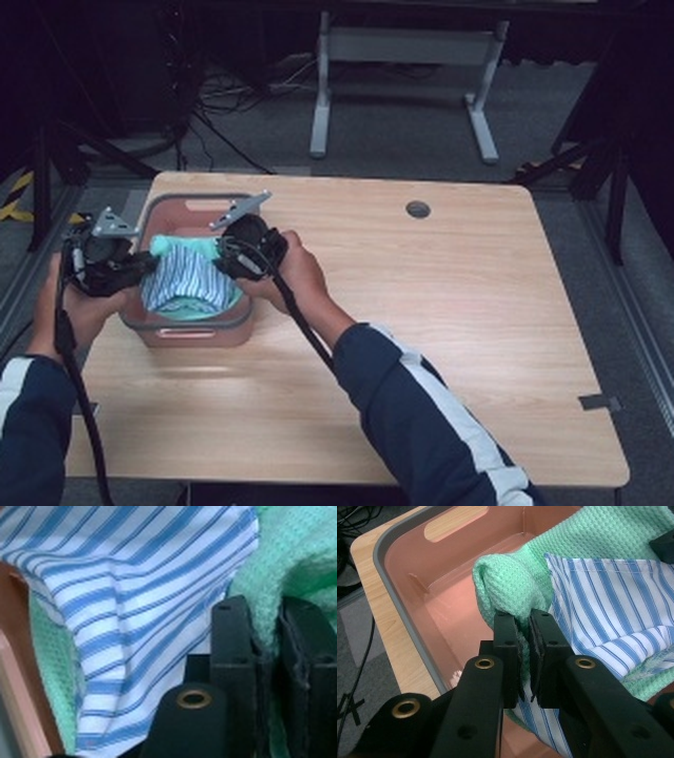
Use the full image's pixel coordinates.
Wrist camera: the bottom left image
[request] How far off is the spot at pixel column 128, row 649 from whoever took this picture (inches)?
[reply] 5 in
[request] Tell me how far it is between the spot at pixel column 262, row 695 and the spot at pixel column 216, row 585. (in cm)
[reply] 4 cm
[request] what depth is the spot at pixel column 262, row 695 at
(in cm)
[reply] 9 cm
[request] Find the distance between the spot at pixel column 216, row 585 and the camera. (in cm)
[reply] 12 cm
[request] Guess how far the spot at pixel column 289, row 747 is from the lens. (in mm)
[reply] 86 mm
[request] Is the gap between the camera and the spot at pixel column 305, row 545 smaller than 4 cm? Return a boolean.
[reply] False
